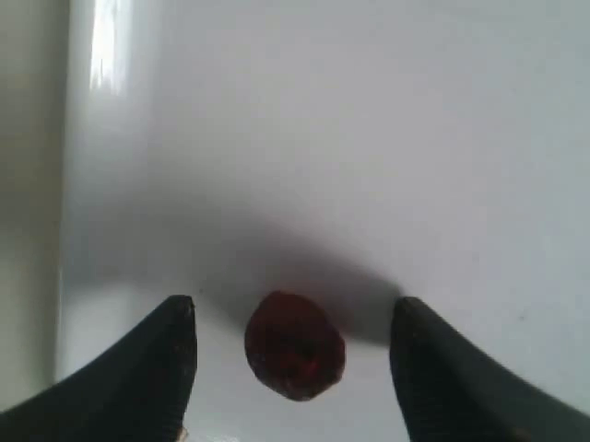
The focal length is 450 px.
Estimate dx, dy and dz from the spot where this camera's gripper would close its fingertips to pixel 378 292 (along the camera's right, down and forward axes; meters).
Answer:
(0.025, -0.007, 0.009)

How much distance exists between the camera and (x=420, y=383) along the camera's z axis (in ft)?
0.32

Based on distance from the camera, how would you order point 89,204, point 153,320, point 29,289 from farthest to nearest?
point 29,289 → point 89,204 → point 153,320

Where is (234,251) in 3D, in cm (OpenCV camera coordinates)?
(-1.8, 1.5, 13.5)

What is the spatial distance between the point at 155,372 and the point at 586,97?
111 mm

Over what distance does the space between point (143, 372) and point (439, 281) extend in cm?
7.9

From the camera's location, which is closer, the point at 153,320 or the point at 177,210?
the point at 153,320

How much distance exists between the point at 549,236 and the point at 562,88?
0.118 feet

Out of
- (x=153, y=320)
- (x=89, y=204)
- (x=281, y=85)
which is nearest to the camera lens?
(x=153, y=320)

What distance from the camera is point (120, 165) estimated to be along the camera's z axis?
0.13 meters

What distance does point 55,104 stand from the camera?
0.452ft

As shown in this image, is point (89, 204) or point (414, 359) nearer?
point (414, 359)

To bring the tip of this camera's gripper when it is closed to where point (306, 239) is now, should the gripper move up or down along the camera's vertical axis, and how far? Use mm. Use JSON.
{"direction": "up", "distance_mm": 21}

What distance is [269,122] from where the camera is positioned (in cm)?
12.2

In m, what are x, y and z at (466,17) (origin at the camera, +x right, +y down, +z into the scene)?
(0.040, -0.043, 0.106)

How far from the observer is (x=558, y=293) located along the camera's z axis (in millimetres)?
118

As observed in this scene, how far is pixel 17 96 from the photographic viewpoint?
141 millimetres

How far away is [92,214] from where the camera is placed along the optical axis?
141 millimetres

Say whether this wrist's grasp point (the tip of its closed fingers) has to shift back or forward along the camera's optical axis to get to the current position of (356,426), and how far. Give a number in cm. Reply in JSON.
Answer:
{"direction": "forward", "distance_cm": 2.3}

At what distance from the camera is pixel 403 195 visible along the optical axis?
0.393 ft

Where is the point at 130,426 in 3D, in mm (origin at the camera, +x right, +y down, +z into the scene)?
(-27, 37, 75)

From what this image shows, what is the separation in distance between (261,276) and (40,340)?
9.2 centimetres

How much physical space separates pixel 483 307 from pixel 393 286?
24 mm

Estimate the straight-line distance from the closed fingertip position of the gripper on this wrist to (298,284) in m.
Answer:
0.02

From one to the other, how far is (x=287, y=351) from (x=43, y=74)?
107mm

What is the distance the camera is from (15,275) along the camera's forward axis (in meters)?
0.16
